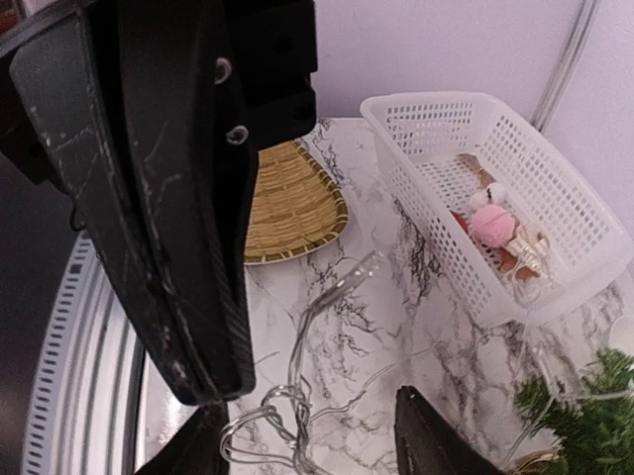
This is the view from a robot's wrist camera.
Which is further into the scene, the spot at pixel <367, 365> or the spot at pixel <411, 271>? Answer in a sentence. My answer is the spot at pixel <411, 271>.
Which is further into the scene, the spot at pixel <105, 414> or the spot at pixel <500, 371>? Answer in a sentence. My answer is the spot at pixel <500, 371>.
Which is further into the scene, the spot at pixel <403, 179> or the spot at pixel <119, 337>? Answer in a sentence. My answer is the spot at pixel <403, 179>.
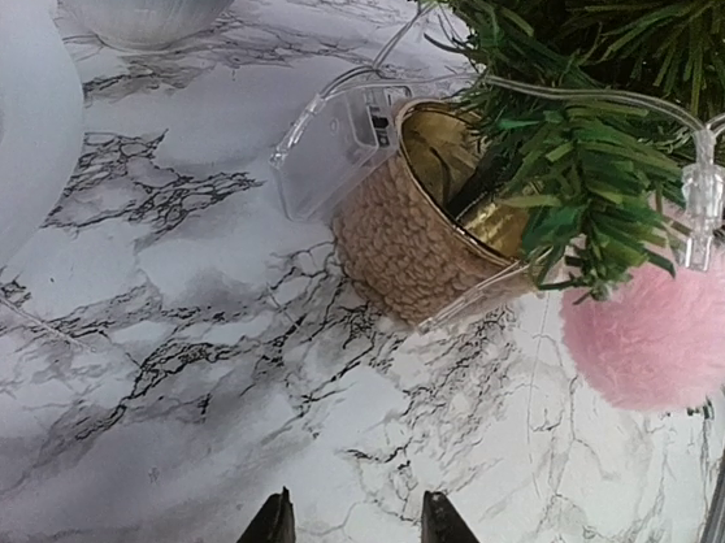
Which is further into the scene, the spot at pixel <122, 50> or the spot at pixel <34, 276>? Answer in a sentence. My answer is the spot at pixel <122, 50>.
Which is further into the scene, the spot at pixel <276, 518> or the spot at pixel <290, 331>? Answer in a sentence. My answer is the spot at pixel <290, 331>.
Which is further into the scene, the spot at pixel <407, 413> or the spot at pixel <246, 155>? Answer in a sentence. My answer is the spot at pixel <246, 155>.
